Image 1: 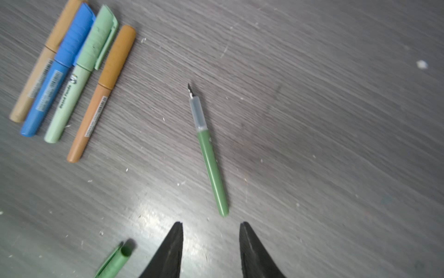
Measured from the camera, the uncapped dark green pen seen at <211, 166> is 14.8 cm away.
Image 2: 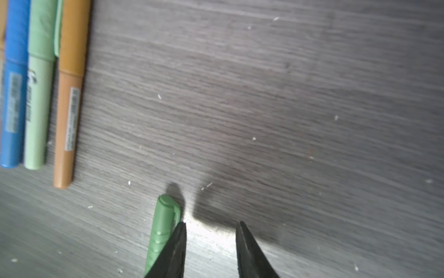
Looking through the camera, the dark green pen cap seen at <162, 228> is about 10.1 cm away.
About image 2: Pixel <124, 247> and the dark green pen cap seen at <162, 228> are 4.8 cm apart.
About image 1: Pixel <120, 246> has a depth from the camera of 16.6 cm.
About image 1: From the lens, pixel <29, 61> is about 16.6 cm away.
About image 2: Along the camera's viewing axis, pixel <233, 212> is 10.1 cm out.
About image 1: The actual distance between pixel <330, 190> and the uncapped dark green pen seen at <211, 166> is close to 11.8 cm.
